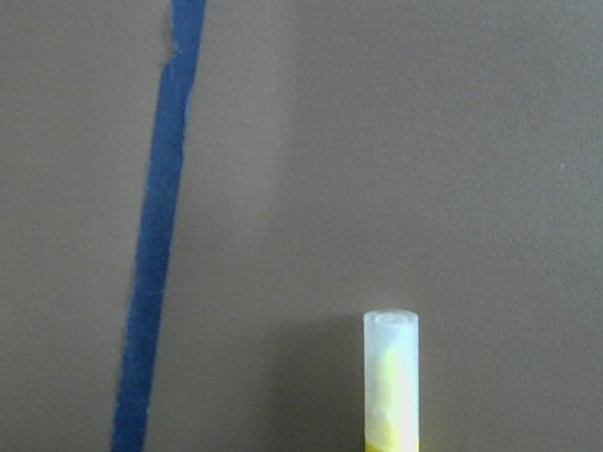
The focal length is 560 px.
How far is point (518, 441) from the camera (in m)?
0.173
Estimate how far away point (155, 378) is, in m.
0.171
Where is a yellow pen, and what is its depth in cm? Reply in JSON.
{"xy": [391, 331], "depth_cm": 16.6}
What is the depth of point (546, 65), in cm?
17.0
